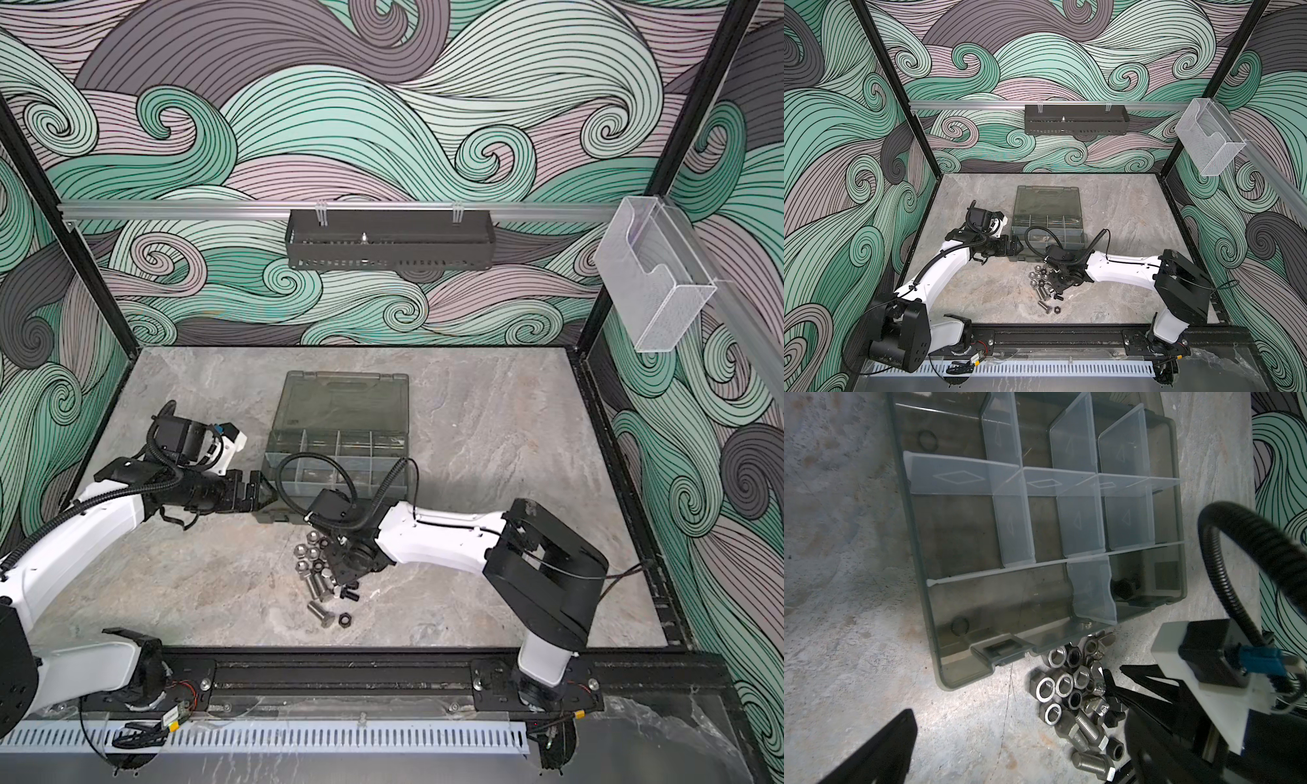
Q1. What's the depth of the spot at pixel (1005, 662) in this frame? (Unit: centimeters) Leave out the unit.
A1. 15.6

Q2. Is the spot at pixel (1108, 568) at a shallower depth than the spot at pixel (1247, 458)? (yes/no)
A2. Yes

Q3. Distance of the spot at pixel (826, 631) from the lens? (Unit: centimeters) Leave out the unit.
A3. 13.1

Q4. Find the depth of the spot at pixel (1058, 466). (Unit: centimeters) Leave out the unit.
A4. 22.7

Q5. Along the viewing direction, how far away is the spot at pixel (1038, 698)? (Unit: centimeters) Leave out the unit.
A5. 21.2

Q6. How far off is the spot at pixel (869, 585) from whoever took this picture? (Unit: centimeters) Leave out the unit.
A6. 14.5

